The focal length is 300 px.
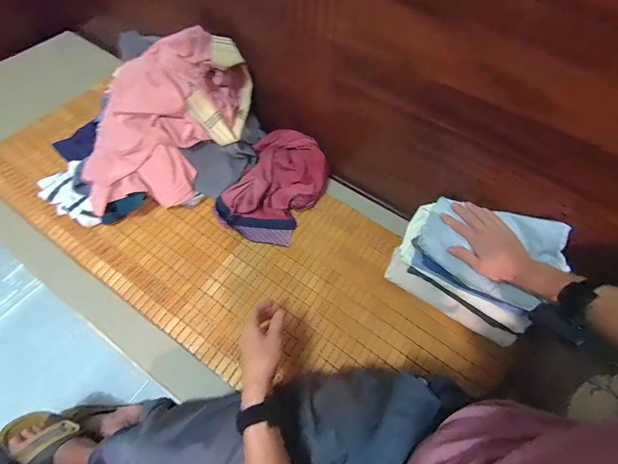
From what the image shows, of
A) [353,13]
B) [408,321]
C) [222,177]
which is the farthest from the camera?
[222,177]

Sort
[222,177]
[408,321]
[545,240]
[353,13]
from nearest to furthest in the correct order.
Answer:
[353,13]
[545,240]
[408,321]
[222,177]

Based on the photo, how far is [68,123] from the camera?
2.691 ft

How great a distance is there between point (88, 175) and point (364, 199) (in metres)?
0.635

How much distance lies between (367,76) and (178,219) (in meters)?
0.505

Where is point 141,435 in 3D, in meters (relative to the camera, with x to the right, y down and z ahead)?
(-0.264, 0.322, 0.470)

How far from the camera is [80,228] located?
662 millimetres

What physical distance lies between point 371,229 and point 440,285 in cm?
21.0

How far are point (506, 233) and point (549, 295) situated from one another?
0.130 m

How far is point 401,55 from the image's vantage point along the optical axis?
47.9 centimetres

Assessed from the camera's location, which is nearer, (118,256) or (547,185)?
(547,185)

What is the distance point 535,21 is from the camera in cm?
35.9

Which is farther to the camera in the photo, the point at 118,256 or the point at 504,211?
the point at 118,256

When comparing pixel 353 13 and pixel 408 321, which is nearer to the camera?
pixel 353 13

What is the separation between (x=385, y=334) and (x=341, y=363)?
0.355 ft

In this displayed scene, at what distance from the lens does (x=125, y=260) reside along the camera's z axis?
2.088ft

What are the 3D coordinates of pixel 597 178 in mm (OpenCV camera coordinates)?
(435, -81, 449)

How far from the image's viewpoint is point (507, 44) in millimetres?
391

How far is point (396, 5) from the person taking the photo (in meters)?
0.435

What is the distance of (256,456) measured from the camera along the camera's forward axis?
0.341 m

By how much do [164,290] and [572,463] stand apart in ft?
2.044

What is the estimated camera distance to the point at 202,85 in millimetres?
640

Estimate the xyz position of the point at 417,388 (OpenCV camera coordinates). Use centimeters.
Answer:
(15.3, 21.9, 41.7)
